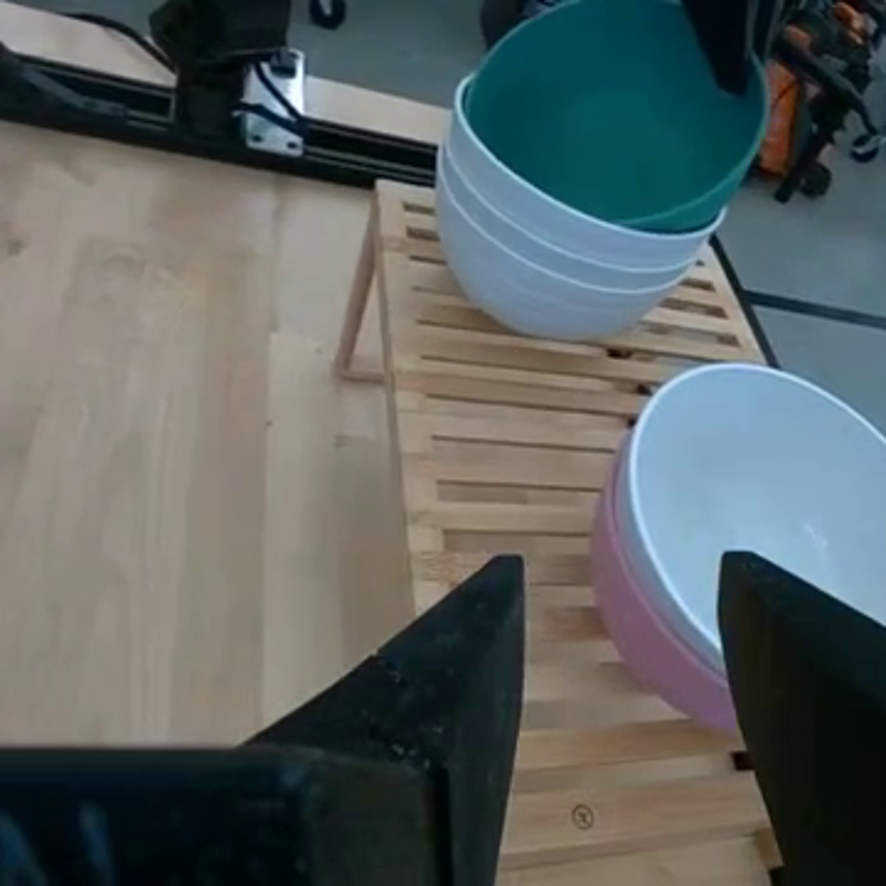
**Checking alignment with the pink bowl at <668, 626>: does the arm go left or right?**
right

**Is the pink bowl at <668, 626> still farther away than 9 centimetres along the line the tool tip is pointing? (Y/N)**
Y

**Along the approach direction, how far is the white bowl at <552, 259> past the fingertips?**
10.8 inches

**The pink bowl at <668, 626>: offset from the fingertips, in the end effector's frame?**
1.3 inches right, then 3.8 inches down, then 5.5 inches forward

